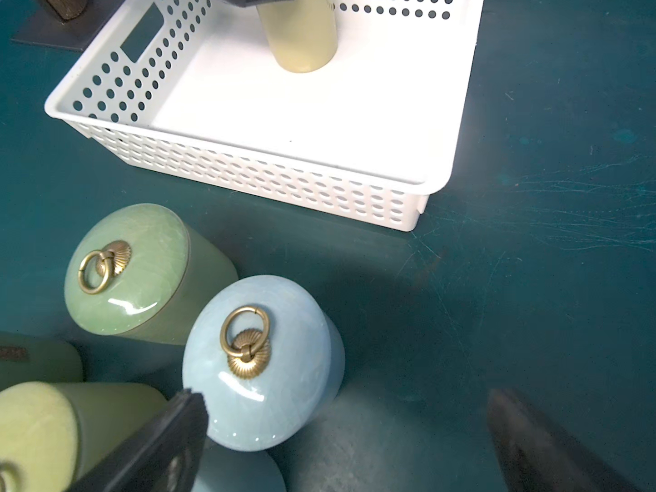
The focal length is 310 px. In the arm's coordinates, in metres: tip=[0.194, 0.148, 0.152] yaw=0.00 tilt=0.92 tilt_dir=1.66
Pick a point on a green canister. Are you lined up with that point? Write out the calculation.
Green canister: at (6, 364)
Going straight down, the gripper lands at: (365, 406)
Error right in the picture: about -0.233 m
Error up in the picture: about 0.022 m
Picture right, in the arm's axes = (cos(yaw), sin(yaw)) = (cos(0.00), sin(0.00)) = (1.000, 0.000)
Picture up, in the arm's axes = (-sin(yaw), cos(yaw)) = (0.000, 1.000)
Move = error right * picture right + error up * picture up = -0.233 * (1.000, 0.000) + 0.022 * (0.000, 1.000) = (-0.233, 0.022) m
Target = tip + move = (0.194, 0.148) + (-0.233, 0.022) = (-0.039, 0.170) m
Length of the move = sqrt((-0.233)^2 + 0.022^2) = 0.234 m
Lined up (within 0.02 m)? 0.234 >= 0.02, so no
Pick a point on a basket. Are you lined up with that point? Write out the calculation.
Basket: at (339, 138)
Going straight down, the gripper lands at: (365, 406)
Error right in the picture: about -0.020 m
Error up in the picture: about 0.234 m
Picture right, in the arm's axes = (cos(yaw), sin(yaw)) = (cos(0.00), sin(0.00)) = (1.000, 0.000)
Picture up, in the arm's axes = (-sin(yaw), cos(yaw)) = (0.000, 1.000)
Move = error right * picture right + error up * picture up = -0.020 * (1.000, 0.000) + 0.234 * (0.000, 1.000) = (-0.020, 0.234) m
Target = tip + move = (0.194, 0.148) + (-0.020, 0.234) = (0.174, 0.382) m
Length of the move = sqrt((-0.020)^2 + 0.234^2) = 0.235 m
Lined up (within 0.02 m)? 0.235 >= 0.02, so no
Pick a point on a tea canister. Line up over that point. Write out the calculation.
Tea canister: at (146, 273)
Going straight down, the gripper lands at: (365, 406)
Error right in the picture: about -0.129 m
Error up in the picture: about 0.069 m
Picture right, in the arm's axes = (cos(yaw), sin(yaw)) = (cos(0.00), sin(0.00)) = (1.000, 0.000)
Picture up, in the arm's axes = (-sin(yaw), cos(yaw)) = (0.000, 1.000)
Move = error right * picture right + error up * picture up = -0.129 * (1.000, 0.000) + 0.069 * (0.000, 1.000) = (-0.129, 0.069) m
Target = tip + move = (0.194, 0.148) + (-0.129, 0.069) = (0.065, 0.217) m
Length of the move = sqrt((-0.129)^2 + 0.069^2) = 0.146 m
Lined up to begin with (within 0.02 m)? 0.146 >= 0.02, so no
